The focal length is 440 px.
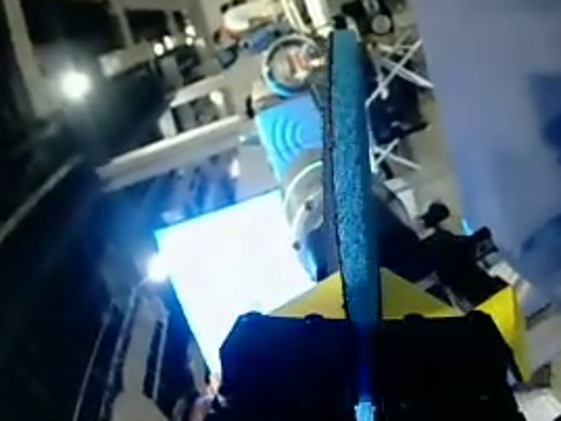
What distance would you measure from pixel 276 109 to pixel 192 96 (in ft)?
13.308

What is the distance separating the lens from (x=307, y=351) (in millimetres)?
95

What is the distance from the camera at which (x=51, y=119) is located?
5755 millimetres

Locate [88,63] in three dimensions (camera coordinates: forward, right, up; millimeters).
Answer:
(6482, -3254, 2195)

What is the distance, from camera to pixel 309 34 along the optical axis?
3.053 m

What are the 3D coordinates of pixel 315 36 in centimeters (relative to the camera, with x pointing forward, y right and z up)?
(301.1, 23.9, 126.0)

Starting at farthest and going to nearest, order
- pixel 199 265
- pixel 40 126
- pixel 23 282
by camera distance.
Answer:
pixel 40 126, pixel 23 282, pixel 199 265

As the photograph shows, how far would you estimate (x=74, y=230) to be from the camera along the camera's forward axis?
19.637 ft

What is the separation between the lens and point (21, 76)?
5213 mm

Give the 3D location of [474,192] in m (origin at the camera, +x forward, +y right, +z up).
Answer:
(0.848, 0.398, 0.027)

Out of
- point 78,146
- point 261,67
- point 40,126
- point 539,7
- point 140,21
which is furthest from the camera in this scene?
point 140,21

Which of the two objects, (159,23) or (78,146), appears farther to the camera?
(159,23)

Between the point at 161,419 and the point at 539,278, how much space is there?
23.002ft

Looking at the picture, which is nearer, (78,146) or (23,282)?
(23,282)

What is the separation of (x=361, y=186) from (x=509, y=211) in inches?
28.31

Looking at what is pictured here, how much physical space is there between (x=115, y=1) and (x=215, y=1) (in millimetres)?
1920

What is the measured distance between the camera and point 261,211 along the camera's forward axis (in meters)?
1.990

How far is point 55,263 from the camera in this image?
5.532 meters

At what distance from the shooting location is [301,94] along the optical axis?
318.4 cm

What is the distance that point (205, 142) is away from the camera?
6.597m

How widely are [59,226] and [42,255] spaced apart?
551mm

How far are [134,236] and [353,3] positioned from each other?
17.712ft

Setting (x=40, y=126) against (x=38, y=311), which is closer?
(x=38, y=311)
